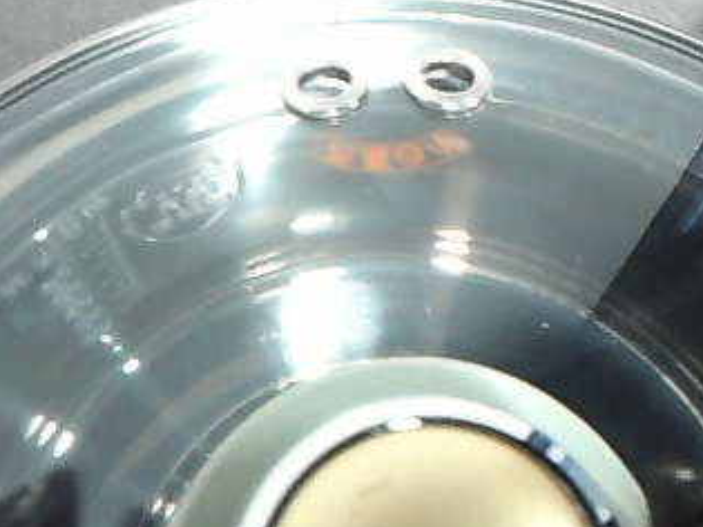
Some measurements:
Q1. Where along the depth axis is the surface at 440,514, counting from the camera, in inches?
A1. 4.6 in

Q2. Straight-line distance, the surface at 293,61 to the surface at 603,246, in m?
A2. 0.074 m

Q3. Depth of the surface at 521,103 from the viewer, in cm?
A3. 20.5 cm

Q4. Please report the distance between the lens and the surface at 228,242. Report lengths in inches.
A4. 8.4 in

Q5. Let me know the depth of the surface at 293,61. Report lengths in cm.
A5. 20.4 cm

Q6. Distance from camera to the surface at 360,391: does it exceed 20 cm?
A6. no

